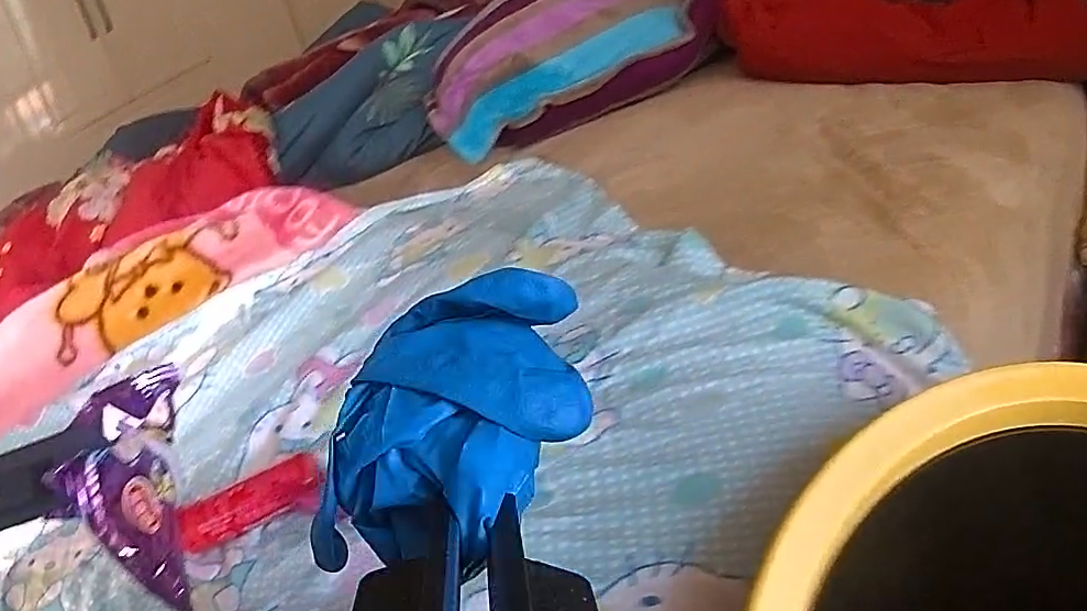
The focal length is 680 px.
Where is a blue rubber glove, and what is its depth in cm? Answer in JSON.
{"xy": [456, 397], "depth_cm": 12.0}
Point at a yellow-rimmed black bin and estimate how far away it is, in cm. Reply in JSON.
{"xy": [982, 477], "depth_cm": 22.2}
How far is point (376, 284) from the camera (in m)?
0.571
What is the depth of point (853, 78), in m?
0.660
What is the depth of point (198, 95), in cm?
259.2
